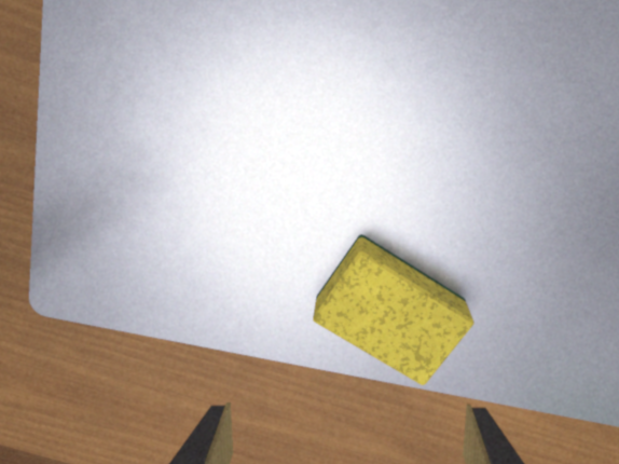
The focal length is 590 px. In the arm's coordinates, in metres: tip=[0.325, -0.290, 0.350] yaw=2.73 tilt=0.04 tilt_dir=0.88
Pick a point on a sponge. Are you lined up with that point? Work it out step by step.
Sponge: pixel (391, 311)
Spot straight below the gripper: (355, 162)
Gap right in the picture: about 0.026 m
Gap up in the picture: about -0.092 m
Picture right, in the arm's axes = (cos(yaw), sin(yaw)) = (cos(2.73), sin(2.73)) = (-0.916, 0.400)
Picture up, in the arm's axes = (-sin(yaw), cos(yaw)) = (-0.400, -0.916)
Move = gap right * picture right + gap up * picture up = 0.026 * (-0.916, 0.400) + (-0.092) * (-0.400, -0.916) = (0.013, 0.095) m
Goal = tip + move = (0.325, -0.290) + (0.013, 0.095) = (0.338, -0.195) m
Distance to move = sqrt(0.013^2 + 0.095^2) = 0.096 m
Lined up (within 0.02 m)? 0.096 >= 0.02, so no
